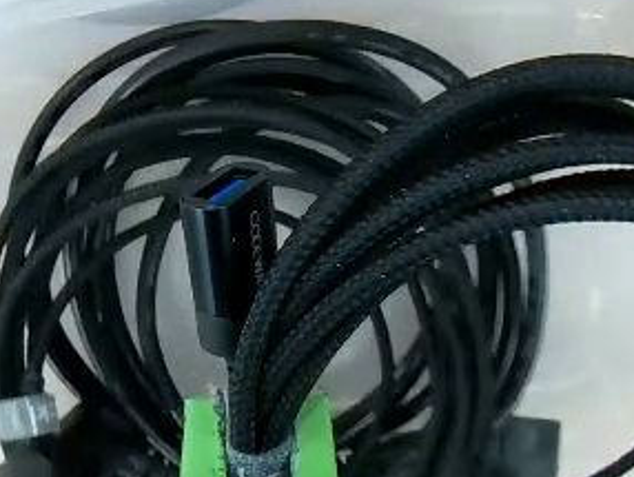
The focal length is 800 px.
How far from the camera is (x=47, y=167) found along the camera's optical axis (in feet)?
0.72

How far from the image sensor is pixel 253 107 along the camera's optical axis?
22.2 cm

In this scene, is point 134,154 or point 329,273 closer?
point 329,273

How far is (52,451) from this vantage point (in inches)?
8.53

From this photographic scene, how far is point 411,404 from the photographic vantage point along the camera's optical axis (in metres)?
0.26

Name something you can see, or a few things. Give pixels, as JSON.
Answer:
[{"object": "black rectangular plug", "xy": [222, 265]}]

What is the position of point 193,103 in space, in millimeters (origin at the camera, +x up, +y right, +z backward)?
(39, -35, -225)

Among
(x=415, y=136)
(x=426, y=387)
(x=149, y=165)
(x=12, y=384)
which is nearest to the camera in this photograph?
(x=415, y=136)

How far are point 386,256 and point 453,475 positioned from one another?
0.433ft

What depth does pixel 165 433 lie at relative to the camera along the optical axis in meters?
0.25

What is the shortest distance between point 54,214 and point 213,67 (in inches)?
2.49

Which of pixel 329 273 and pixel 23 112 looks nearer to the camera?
pixel 329 273

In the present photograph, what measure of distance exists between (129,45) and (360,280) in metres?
0.14

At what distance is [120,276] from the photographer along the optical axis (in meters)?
0.26

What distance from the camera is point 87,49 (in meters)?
0.25

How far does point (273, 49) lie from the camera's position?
0.747ft

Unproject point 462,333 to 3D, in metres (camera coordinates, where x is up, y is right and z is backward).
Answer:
(-0.027, 0.042, -0.226)

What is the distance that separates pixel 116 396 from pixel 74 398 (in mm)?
20
